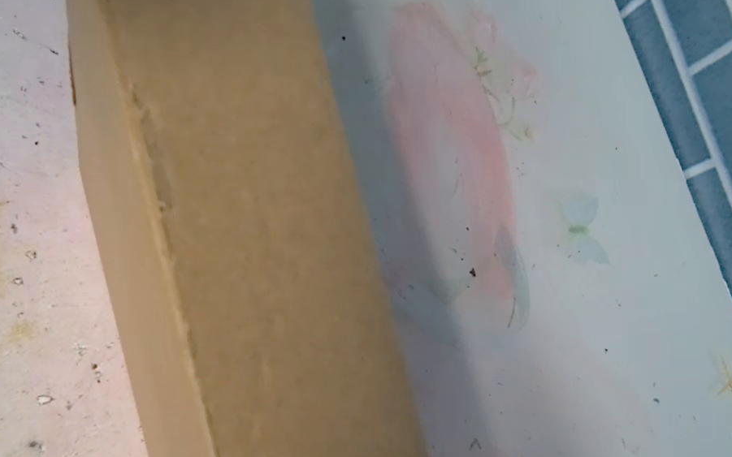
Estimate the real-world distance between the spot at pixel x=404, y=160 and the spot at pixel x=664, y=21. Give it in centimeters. About 26.4 centimeters apart.
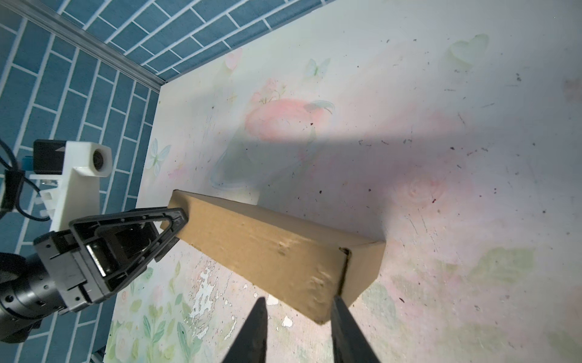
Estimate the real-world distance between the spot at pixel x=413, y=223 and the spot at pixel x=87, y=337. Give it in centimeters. About 79.5 centimeters apart.
